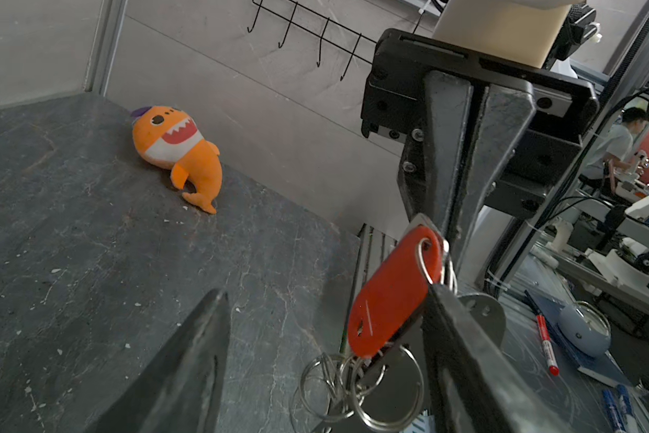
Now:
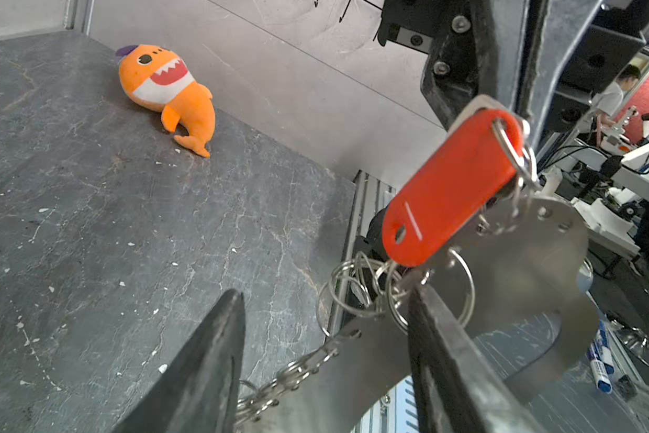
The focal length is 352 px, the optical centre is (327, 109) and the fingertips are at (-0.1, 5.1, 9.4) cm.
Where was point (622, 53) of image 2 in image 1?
[565, 153]
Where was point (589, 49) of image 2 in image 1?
[536, 151]
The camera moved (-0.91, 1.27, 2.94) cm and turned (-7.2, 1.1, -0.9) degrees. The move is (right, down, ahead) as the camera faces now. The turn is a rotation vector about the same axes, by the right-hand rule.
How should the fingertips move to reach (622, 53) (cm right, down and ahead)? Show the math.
Same point in image 1: (565, 153)
Lens distortion: small
Corrected for the turn = (565, 153) rotated by (7.2, -1.1, 0.9) degrees = (553, 112)
Disparity in x = 553 - 622 = -69 px
Pixels from centre = 553 - 327 = 226 px
Depth = (focal length * move right - pixels from centre * move ahead) / disparity = (352 * (-0.91) - 226 * 2.94) / (-69) = (-320.32 - 664.44) / (-69) = -984.76 / (-69) = 14.3 cm
Right of the camera ≈ 12.0 cm
Down from the camera ≈ -2.1 cm
From the fingertips = (right, down, depth) - fingertips = (12.0, -2.1, 14.3) - (-0.1, 5.1, 9.4) = (12.1, -7.2, 4.9) cm
Would the fingertips close on that exact spot? no
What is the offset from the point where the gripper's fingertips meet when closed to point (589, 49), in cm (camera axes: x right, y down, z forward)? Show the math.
Same point in image 1: (536, 151)
Lens distortion: small
Corrected for the turn = (536, 151) rotated by (7.2, -1.1, 0.9) degrees = (525, 110)
Disparity in x = 525 - 589 = -64 px
Pixels from centre = 525 - 327 = 198 px
Depth = (focal length * move right - pixels from centre * move ahead) / disparity = (352 * (-0.91) - 198 * 2.94) / (-64) = (-320.32 - 582.12) / (-64) = -902.44 / (-64) = 14.1 cm
Right of the camera ≈ 10.5 cm
Down from the camera ≈ -2.2 cm
From the fingertips = (right, down, depth) - fingertips = (10.5, -2.2, 14.1) - (-0.1, 5.1, 9.4) = (10.6, -7.3, 4.7) cm
Would the fingertips close on that exact spot? no
